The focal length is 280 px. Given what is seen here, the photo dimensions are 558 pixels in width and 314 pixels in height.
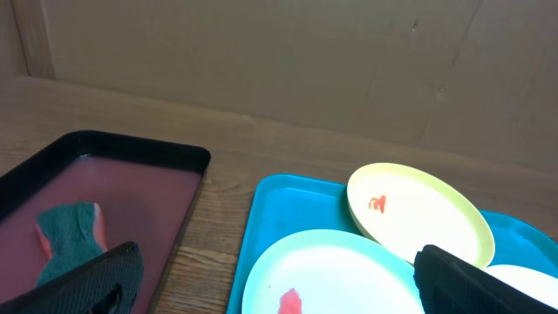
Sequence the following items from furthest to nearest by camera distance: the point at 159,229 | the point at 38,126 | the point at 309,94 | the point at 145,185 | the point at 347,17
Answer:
the point at 309,94, the point at 347,17, the point at 38,126, the point at 145,185, the point at 159,229

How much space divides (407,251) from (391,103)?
0.352 metres

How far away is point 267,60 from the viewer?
563mm

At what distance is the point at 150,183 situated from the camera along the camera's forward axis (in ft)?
1.182

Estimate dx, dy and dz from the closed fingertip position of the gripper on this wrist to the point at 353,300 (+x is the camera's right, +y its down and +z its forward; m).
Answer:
(0.071, 0.103, 0.174)

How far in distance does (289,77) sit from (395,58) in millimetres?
211

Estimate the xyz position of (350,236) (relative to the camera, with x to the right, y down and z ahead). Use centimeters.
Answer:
(7.8, 8.7, 31.3)

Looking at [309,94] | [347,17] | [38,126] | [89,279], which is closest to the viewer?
[89,279]

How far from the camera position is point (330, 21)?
1.722 ft

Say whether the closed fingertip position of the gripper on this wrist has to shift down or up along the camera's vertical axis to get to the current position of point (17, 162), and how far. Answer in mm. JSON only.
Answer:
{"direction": "up", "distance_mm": 28}

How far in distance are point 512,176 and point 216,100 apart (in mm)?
635

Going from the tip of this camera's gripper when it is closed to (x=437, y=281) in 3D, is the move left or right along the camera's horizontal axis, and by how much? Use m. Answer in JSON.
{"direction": "right", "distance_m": 0.048}

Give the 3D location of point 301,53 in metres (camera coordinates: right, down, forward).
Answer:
(0.041, -0.204, 0.554)

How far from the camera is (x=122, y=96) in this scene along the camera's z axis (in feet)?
1.912

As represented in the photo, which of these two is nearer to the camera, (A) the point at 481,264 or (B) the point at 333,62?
(A) the point at 481,264

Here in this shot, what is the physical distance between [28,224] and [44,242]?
5.6cm

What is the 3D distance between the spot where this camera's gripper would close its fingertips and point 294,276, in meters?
0.203

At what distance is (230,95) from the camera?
1.969ft

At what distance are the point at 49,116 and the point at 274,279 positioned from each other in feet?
1.519

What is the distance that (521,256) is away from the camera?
14.43 inches

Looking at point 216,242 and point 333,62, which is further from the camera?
point 333,62

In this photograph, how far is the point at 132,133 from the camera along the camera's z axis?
46.3cm

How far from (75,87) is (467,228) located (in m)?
0.743

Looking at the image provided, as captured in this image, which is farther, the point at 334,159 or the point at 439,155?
the point at 439,155

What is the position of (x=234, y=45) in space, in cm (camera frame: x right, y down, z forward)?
(-8.9, -21.9, 55.2)

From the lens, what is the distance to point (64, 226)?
249 mm

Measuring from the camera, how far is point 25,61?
58.5 centimetres
